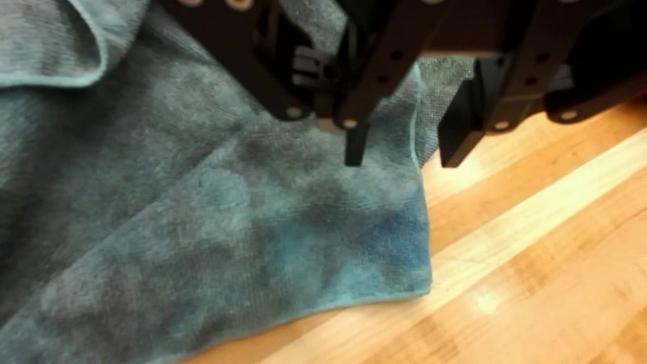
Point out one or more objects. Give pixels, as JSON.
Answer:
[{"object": "worktop", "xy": [546, 262]}, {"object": "cloth", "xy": [253, 228]}]

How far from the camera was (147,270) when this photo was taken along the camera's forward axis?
0.162 metres
